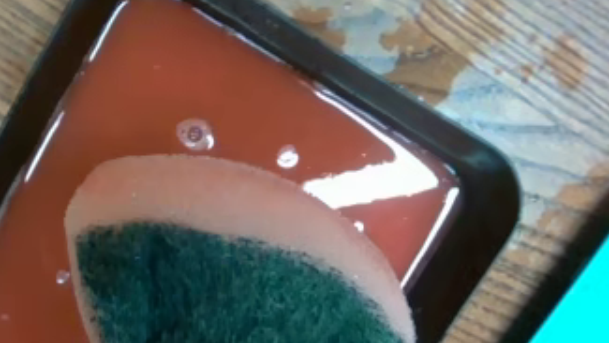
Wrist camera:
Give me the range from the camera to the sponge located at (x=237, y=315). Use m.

Around 0.086 m.

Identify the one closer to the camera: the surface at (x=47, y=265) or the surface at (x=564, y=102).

The surface at (x=47, y=265).

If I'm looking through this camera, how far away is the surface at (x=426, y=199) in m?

Around 0.281 m.

